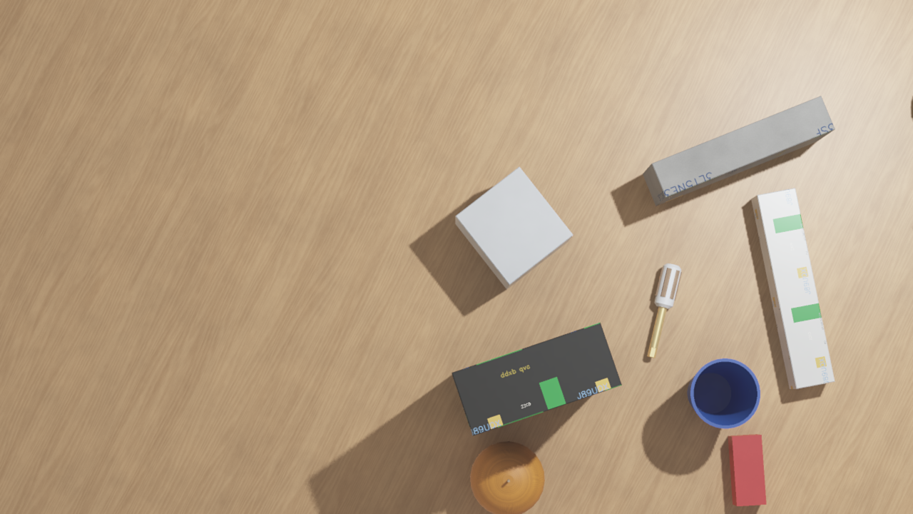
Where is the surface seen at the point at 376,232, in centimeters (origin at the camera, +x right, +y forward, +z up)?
(-8.3, 181.4, 2.6)

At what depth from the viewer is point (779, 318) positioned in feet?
5.860

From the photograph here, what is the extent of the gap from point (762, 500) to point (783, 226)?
0.280m

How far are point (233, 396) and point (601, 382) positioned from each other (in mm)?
423

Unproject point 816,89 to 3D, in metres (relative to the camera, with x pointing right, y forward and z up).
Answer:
(0.379, 1.826, 0.176)

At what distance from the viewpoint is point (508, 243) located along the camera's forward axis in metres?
1.730

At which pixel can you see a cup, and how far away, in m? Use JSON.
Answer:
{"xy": [725, 393], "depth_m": 1.798}

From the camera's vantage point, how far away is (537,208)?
1.733m

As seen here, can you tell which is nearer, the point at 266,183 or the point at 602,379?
the point at 602,379

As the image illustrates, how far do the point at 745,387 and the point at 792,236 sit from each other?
16.4cm

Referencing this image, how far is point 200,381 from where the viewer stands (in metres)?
1.802

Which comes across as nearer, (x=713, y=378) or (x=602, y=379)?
(x=602, y=379)

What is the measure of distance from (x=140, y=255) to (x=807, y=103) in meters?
0.702

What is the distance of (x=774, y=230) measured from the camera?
1777 mm

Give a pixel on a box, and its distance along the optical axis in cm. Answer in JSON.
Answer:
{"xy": [536, 379], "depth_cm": 158.8}

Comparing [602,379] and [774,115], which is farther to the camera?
[774,115]

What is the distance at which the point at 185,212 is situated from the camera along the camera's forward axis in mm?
1815

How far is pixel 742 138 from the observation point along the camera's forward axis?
1736 mm

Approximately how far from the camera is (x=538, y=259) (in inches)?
68.07
